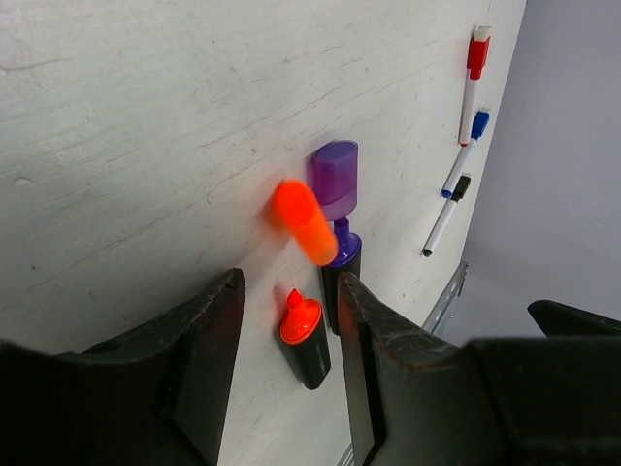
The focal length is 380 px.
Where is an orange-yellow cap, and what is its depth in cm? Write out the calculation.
Pixel: (296, 206)
Edge pixels: (290, 231), (321, 213)
Apparent size = √((321 - 290)² + (231 - 213)²) = 36 px
True size ≈ 1.5 cm
Distance = focal length × true size / apparent size = 380 × 1.5 / 36 = 15.8 cm
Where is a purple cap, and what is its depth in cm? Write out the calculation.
Pixel: (335, 160)
Edge pixels: (334, 141), (334, 219)
Apparent size = 219 - 141 = 78 px
True size ≈ 3.6 cm
Distance = focal length × true size / apparent size = 380 × 3.6 / 78 = 17.5 cm
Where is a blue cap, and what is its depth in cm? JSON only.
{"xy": [481, 118], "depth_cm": 40.2}
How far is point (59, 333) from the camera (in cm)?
9.8
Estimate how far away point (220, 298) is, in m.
0.118
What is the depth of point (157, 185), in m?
0.108
